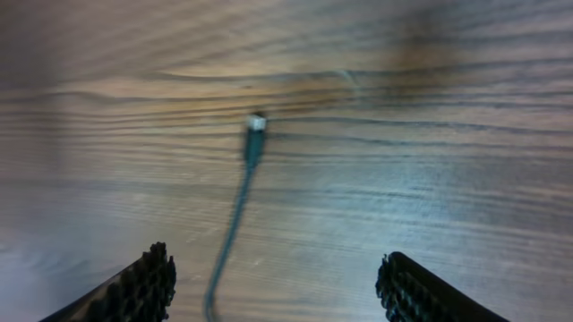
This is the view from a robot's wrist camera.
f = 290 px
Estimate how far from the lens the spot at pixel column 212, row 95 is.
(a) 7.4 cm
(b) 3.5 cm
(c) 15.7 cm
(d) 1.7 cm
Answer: c
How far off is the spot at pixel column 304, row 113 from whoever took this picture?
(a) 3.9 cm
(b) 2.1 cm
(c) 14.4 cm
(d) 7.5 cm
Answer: c
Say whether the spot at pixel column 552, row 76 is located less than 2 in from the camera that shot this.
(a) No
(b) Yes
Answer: a
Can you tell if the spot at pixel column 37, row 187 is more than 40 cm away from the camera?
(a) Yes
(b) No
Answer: b
